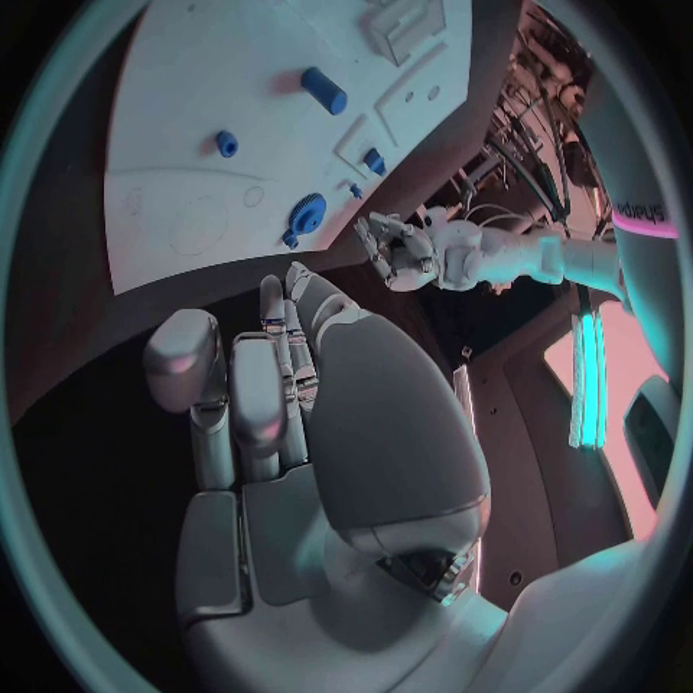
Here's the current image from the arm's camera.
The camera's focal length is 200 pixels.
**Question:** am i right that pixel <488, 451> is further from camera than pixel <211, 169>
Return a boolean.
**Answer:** true

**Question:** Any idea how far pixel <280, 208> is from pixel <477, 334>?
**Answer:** 332.5 centimeters

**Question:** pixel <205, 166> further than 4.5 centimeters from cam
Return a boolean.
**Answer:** true

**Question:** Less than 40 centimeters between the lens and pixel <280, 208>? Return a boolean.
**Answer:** true

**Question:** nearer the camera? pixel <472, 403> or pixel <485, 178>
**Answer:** pixel <485, 178>

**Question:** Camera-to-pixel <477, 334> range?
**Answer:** 266.4 centimeters

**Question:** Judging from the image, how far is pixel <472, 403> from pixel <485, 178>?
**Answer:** 215.6 centimeters

